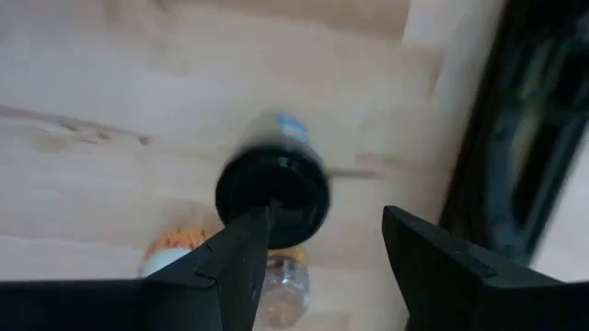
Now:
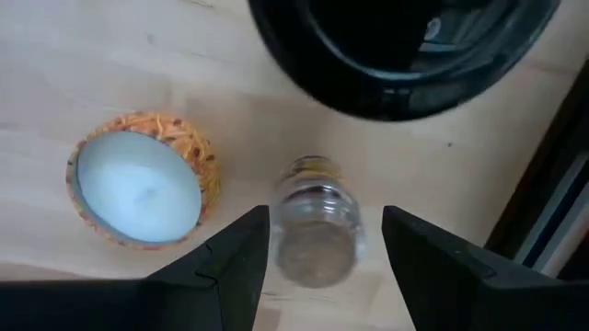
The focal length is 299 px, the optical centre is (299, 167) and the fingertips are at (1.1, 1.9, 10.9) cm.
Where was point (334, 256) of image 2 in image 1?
[290, 307]
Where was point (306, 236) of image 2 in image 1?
[273, 296]
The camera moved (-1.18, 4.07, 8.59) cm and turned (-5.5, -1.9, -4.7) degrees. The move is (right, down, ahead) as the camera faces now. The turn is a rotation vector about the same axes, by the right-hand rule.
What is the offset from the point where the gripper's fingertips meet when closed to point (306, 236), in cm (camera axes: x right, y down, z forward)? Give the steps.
Same point in image 1: (273, 296)
Lens distortion: too large to triangulate
Depth ~ 10.6 cm
Right of the camera = (x - centre x) * depth / focal length = (306 - 299) * 10.6 / 299 = 0.2 cm
Down from the camera = (y - centre y) * depth / focal length = (236 - 167) * 10.6 / 299 = 2.4 cm
Offset = (right, down, depth) - fingertips = (0.2, 2.4, 10.6) - (1.1, 1.9, 10.9) = (-0.9, 0.5, -0.3) cm
Would closing now pinch that exact spot? yes
